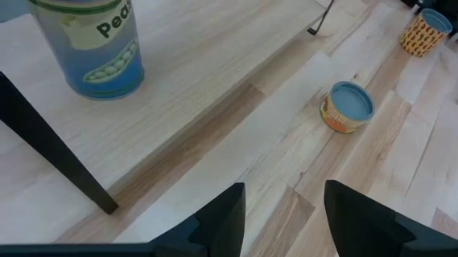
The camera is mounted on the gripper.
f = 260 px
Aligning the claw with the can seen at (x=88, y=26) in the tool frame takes 12.7 cm left and 7.3 cm up.
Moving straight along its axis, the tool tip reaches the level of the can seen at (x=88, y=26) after 9.6 cm.
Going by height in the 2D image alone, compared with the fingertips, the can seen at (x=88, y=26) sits higher.
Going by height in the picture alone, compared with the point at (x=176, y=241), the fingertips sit higher.
